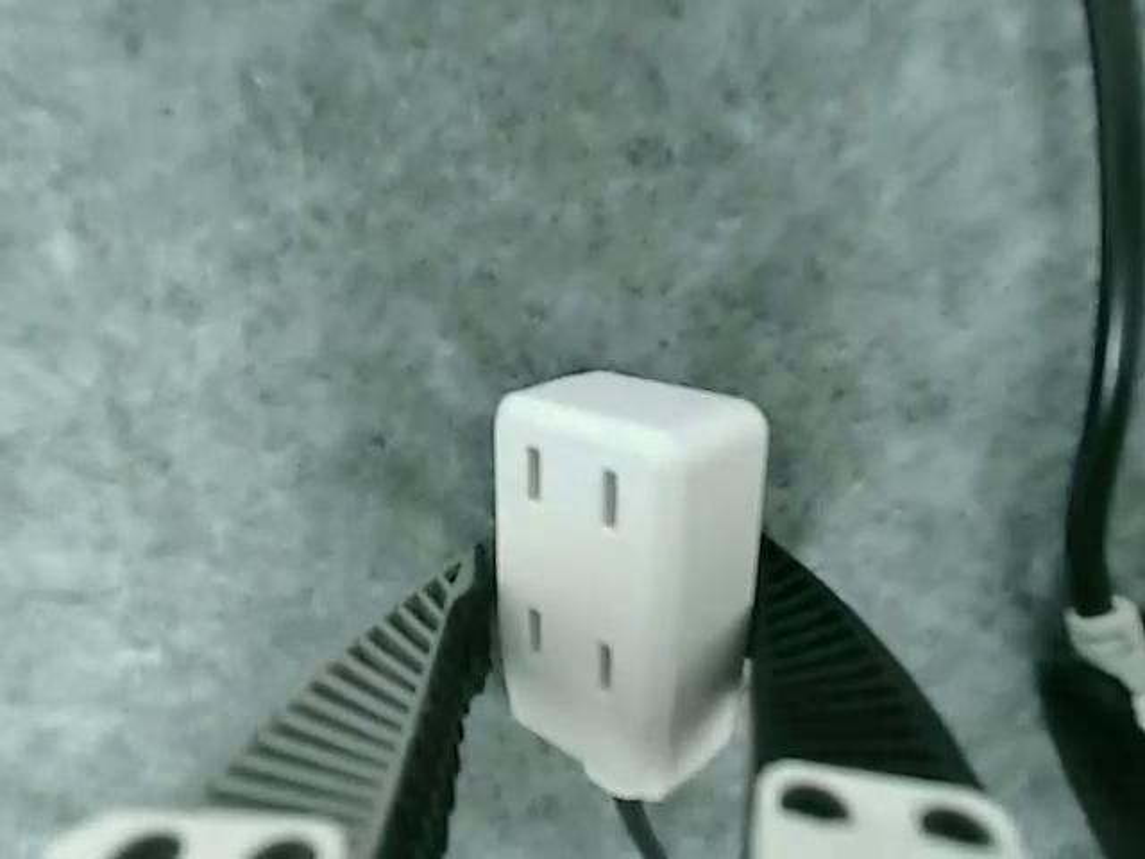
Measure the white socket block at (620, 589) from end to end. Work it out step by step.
Physical size ≈ 5.1 cm
Endpoints: (606, 789), (635, 378)
Size in the image = √((635 − 606)² + (789 − 378)²) = 412 px
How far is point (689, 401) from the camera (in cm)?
9.7
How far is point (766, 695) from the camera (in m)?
0.089
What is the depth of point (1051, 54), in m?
0.107
